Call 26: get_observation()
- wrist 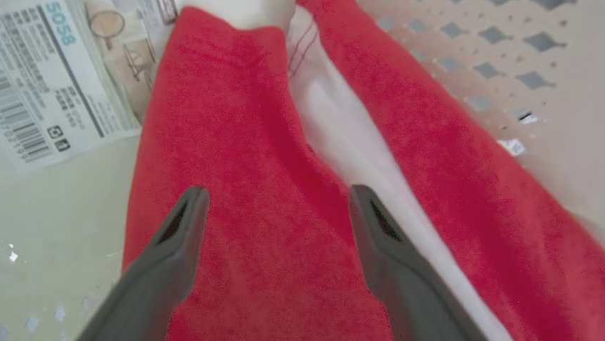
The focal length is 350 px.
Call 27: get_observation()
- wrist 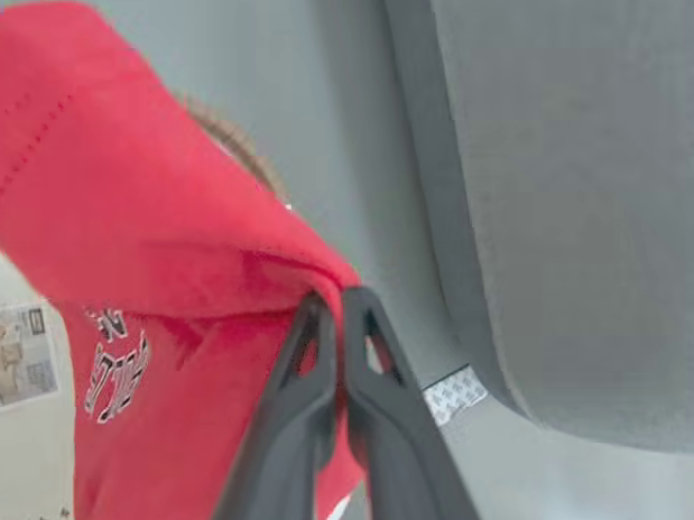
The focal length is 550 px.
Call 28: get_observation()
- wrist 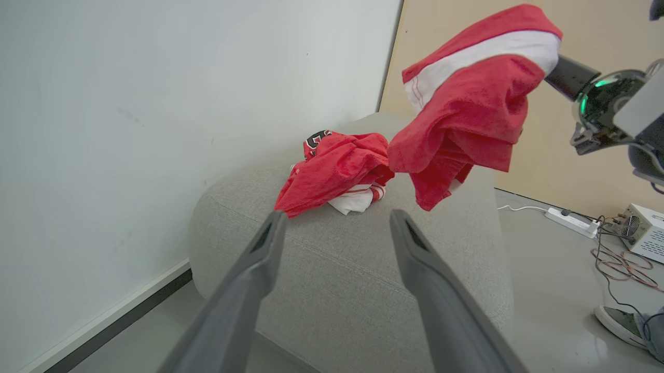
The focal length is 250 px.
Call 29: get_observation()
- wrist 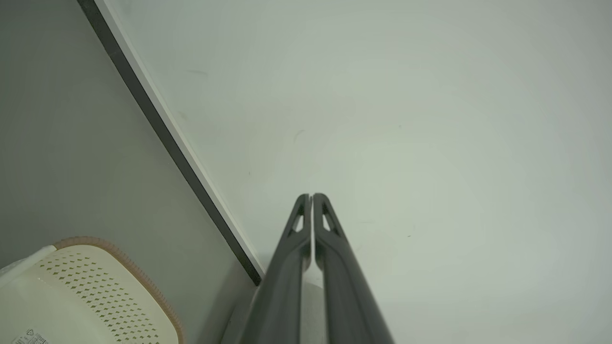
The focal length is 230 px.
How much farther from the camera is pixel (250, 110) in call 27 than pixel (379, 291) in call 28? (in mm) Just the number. 103
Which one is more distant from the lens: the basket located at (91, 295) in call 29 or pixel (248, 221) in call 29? pixel (248, 221) in call 29
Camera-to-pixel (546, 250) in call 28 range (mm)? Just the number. 997
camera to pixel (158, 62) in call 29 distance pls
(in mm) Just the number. 530
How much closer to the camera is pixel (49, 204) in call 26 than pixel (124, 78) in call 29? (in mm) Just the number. 402
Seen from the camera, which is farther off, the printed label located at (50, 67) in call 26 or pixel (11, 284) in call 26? pixel (11, 284) in call 26
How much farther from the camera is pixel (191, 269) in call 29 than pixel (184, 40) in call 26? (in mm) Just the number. 489
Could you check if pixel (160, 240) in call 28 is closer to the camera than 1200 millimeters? yes
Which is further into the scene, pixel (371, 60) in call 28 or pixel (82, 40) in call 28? pixel (371, 60) in call 28
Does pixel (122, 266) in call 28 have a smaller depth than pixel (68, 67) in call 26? no
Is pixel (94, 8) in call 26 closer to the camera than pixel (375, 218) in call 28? yes
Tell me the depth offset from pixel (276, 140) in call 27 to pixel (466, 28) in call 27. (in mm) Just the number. -78
